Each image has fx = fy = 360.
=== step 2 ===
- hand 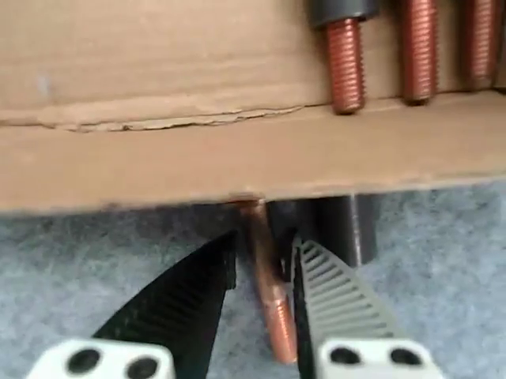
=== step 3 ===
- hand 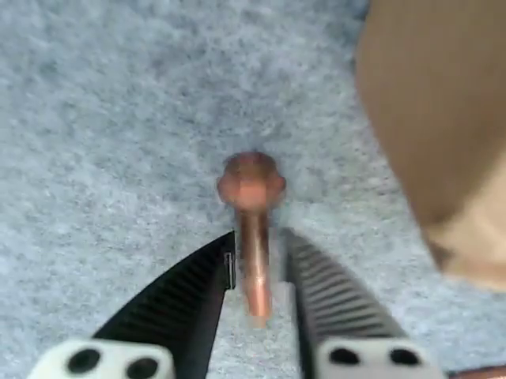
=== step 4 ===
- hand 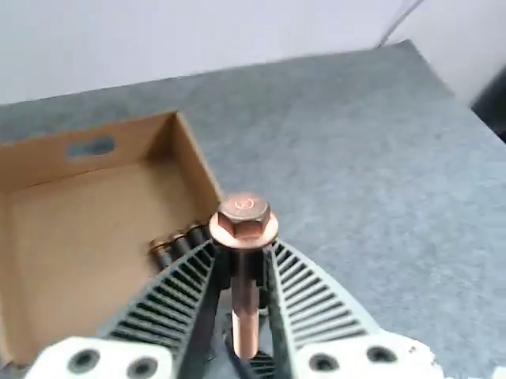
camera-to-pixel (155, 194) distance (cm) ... 38.7
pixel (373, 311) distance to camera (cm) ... 36.0
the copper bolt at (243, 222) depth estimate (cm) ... 11.0
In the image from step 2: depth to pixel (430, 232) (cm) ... 11.0
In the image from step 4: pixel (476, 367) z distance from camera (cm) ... 34.7
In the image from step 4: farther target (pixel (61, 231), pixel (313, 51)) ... pixel (313, 51)
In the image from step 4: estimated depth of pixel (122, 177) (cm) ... 39.1
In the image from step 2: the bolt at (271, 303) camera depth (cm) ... 10.7
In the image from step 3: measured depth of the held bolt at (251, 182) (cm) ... 9.7
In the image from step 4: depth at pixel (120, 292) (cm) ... 32.4
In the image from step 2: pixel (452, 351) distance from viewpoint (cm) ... 12.5
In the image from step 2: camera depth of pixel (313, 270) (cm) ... 10.1
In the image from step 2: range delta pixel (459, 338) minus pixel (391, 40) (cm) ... 2.9
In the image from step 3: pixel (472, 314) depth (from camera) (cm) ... 14.1
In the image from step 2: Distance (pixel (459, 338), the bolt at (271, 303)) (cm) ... 7.0
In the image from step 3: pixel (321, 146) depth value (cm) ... 10.2
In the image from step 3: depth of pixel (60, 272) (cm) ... 14.5
